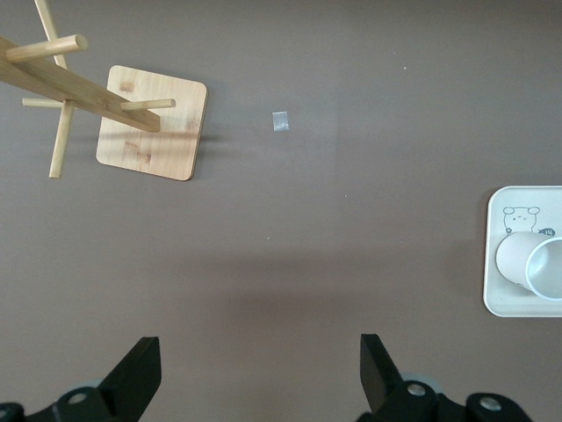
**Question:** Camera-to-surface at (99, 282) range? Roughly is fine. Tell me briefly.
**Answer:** Around 58 cm.

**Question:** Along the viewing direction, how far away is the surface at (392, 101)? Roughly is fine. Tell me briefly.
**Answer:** Approximately 55 cm.

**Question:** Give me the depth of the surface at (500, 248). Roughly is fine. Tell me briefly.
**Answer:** Looks like 56 cm.

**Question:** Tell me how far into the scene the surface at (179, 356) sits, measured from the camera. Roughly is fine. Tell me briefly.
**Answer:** 59 cm, roughly.

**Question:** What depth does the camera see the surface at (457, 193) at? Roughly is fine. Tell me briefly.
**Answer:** The camera is 56 cm from the surface at (457, 193).

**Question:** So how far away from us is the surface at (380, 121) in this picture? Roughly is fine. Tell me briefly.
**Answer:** That's 55 cm.

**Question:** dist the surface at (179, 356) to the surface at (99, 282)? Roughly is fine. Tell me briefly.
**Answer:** roughly 19 cm

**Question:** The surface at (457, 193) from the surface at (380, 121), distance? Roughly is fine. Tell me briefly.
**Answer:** That's roughly 17 cm.

